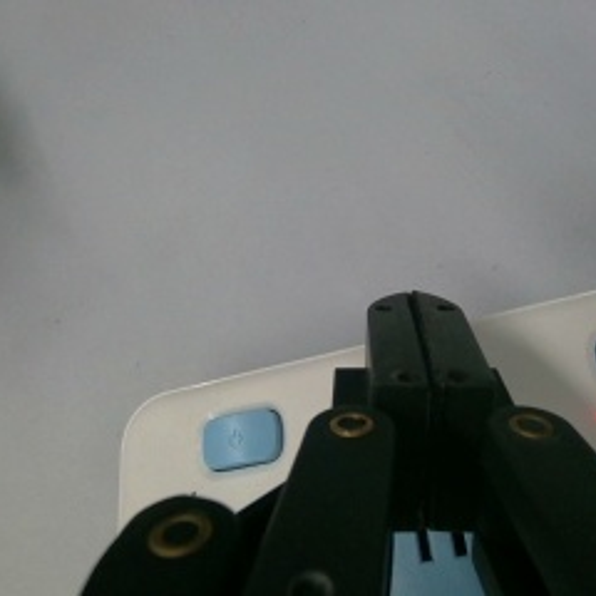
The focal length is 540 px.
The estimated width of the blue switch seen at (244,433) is 1.2 cm.
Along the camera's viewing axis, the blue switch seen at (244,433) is 11.6 cm out.
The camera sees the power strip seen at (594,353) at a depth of 10.1 cm.
